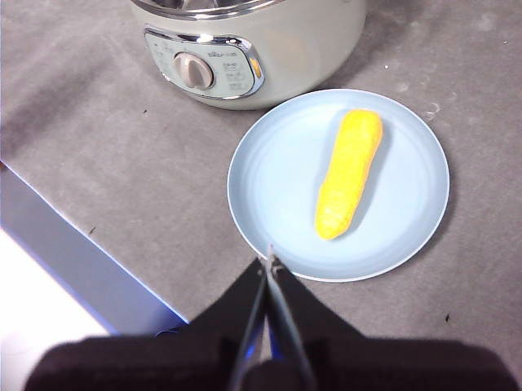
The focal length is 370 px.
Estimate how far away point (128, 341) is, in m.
0.056
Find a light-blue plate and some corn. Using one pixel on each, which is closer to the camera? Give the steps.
Light-blue plate: pixel (280, 162), depth ≈ 37.7 cm
Corn: pixel (360, 134), depth ≈ 33.9 cm
Compare the depths: 33.9 < 37.7
Answer: corn
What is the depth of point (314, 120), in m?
0.387
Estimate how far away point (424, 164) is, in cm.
34.1
